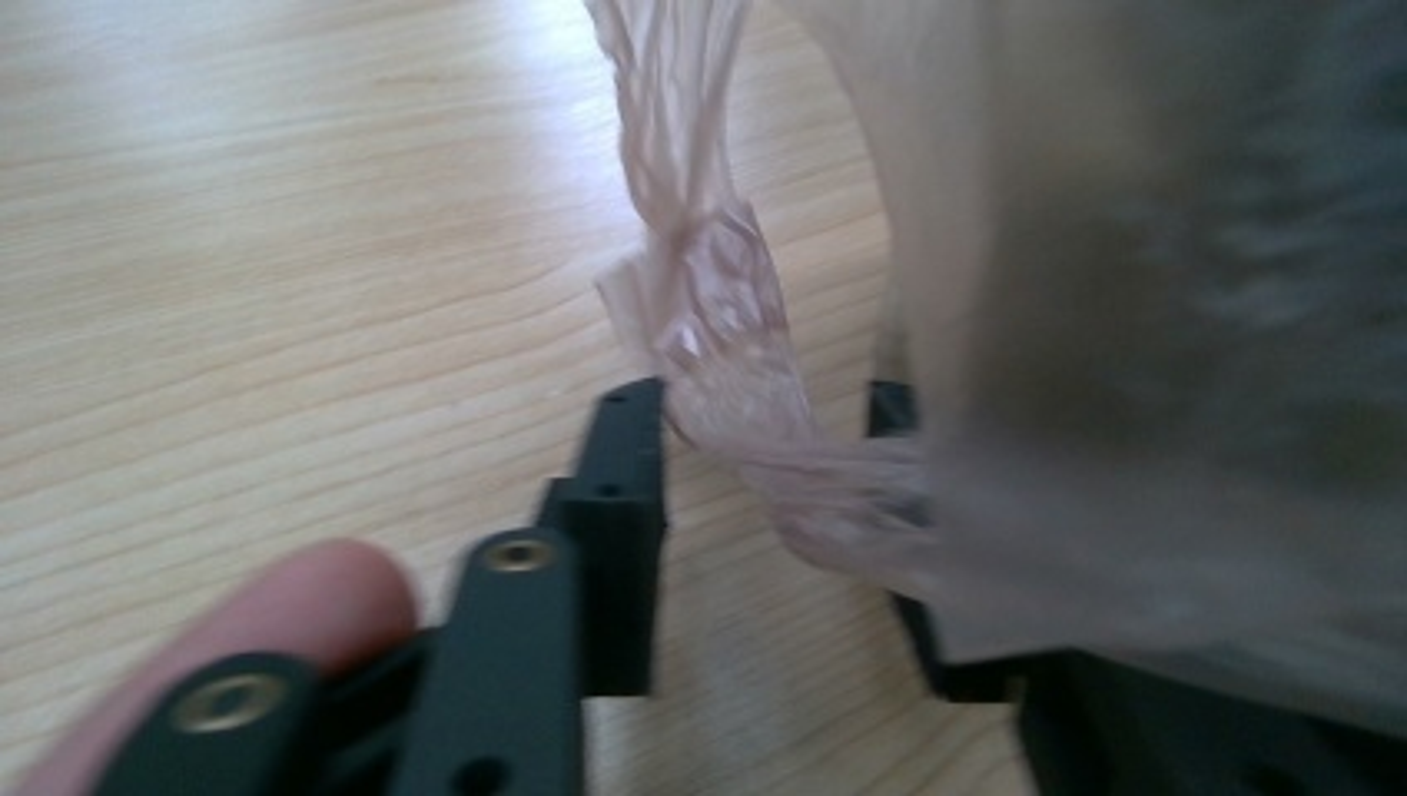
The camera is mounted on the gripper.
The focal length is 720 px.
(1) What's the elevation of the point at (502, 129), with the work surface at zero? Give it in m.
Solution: 0.000
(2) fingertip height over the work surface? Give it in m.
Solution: 0.017
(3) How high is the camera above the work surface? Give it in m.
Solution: 0.113
